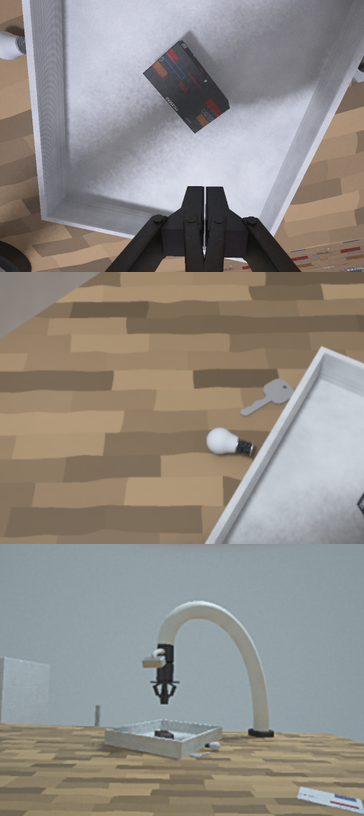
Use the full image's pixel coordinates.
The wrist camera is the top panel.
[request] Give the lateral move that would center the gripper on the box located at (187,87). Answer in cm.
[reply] 1.5cm to the left, more or less.
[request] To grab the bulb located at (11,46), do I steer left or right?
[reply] For the bulb located at (11,46), it's left.
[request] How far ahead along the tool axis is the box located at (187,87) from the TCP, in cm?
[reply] 8.0cm forward.
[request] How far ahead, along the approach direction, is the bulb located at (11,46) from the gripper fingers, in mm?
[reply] Roughly 96mm.
